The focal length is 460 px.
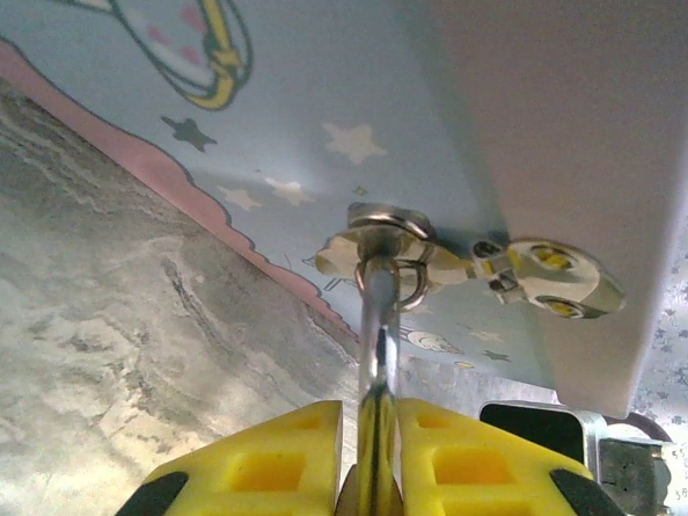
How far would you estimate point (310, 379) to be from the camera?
12.9cm

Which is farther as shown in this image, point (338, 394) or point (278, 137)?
point (338, 394)

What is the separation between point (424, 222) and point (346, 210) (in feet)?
0.04

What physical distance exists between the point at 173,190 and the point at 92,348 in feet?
0.09

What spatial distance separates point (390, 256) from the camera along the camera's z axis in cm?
7.5

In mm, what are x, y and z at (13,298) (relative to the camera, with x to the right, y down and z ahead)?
(-46, 6, 63)

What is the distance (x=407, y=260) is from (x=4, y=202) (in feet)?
0.19

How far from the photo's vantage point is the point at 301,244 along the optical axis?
0.09 meters

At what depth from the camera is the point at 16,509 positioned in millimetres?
67

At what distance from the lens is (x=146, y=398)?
83 millimetres

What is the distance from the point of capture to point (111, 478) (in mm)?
79

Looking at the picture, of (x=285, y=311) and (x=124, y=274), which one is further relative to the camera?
(x=285, y=311)

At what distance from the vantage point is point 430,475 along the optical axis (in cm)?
6.2

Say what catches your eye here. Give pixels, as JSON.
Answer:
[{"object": "pastel tin", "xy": [329, 89]}]

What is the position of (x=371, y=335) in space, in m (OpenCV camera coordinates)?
(0.004, 0.012, 0.071)

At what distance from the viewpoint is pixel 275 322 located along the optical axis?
0.368 ft

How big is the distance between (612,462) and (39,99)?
17.6 centimetres

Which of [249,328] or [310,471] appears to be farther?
[249,328]
